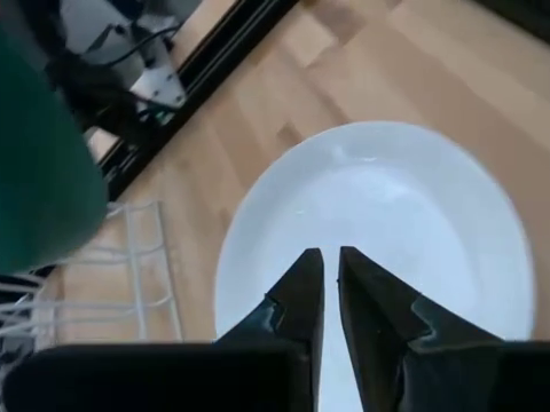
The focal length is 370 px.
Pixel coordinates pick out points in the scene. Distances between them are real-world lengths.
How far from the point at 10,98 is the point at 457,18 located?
32.1 centimetres

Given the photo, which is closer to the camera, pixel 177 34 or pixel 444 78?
pixel 444 78

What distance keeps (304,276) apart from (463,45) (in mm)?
294

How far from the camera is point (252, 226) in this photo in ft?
1.066

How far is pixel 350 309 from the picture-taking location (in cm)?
9.3

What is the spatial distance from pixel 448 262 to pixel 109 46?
491 millimetres

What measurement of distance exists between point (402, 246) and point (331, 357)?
9.8cm

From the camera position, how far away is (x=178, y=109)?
499mm

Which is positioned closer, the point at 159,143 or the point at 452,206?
the point at 452,206

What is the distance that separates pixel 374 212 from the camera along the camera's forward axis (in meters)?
0.285

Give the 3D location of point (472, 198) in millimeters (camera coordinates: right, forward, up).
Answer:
(127, 233, 5)

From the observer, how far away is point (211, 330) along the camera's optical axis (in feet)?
1.220

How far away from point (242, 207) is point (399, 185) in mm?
132

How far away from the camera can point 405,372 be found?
60mm

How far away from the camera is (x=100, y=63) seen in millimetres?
479

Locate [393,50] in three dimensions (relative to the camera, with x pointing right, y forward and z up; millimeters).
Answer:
(109, 335, 143)

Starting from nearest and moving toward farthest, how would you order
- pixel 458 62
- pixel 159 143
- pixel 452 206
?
1. pixel 452 206
2. pixel 458 62
3. pixel 159 143

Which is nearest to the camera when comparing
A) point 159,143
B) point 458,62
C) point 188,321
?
point 458,62

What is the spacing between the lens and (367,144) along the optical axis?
281mm

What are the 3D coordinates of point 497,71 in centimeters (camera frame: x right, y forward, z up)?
(16.7, 26.9, 10.1)

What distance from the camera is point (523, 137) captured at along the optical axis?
24.5 centimetres

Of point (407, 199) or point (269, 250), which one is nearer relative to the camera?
point (407, 199)
